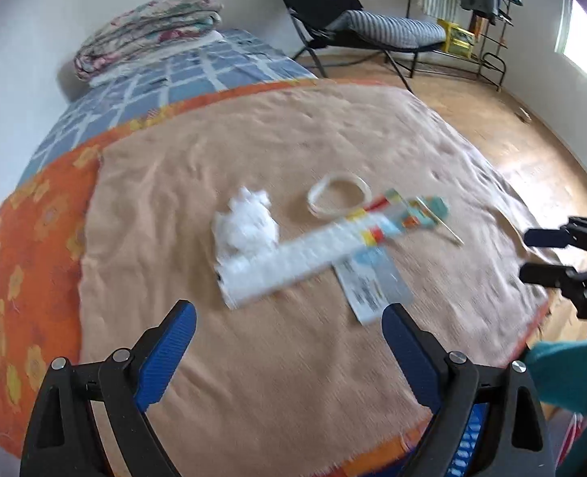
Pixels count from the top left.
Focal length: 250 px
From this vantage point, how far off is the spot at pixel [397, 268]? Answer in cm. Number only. 22.3
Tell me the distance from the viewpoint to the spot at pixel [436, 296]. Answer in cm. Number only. 20.8
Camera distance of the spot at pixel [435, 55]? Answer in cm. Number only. 157.8
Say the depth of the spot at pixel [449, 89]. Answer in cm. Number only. 131.8
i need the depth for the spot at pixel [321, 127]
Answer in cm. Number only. 34.5
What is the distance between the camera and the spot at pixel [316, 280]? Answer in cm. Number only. 21.7
